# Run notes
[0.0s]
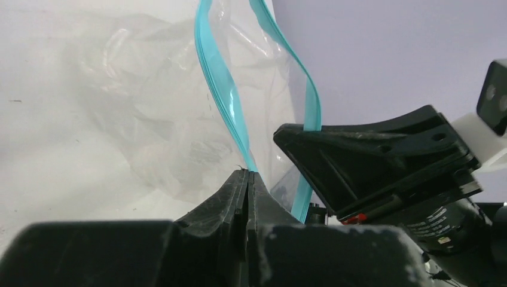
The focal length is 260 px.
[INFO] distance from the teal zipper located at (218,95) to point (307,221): 392 millimetres.
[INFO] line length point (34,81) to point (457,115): 782 millimetres.
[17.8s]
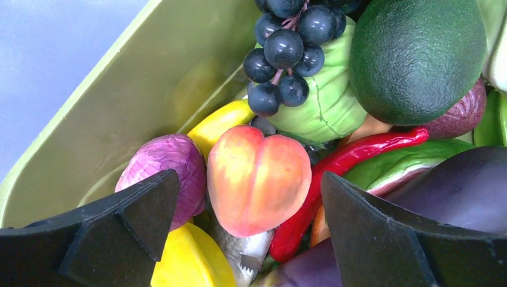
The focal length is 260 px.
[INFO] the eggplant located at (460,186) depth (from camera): 135 millimetres.
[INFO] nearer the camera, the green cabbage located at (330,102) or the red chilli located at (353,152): The green cabbage.
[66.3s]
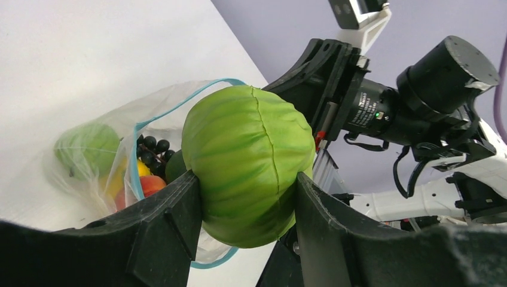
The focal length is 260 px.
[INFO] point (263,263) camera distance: 533 millimetres.
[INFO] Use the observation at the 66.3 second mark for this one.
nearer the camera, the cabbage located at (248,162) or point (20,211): The cabbage located at (248,162).
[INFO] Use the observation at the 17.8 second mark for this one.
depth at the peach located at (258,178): 155 millimetres.
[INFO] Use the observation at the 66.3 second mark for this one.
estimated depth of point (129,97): 452 millimetres.
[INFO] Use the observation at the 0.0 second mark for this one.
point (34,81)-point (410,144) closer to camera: Point (410,144).
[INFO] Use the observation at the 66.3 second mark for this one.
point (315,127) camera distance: 239 millimetres.
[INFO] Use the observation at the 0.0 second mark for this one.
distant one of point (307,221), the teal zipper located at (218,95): Point (307,221).
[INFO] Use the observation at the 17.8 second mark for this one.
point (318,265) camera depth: 175 millimetres.
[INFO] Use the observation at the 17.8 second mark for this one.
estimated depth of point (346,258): 104 millimetres.
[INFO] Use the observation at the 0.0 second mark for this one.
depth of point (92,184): 294 millimetres.
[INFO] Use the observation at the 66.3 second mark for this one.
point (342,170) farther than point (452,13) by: 356 millimetres.
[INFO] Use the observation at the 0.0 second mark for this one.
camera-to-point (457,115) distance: 609 millimetres.
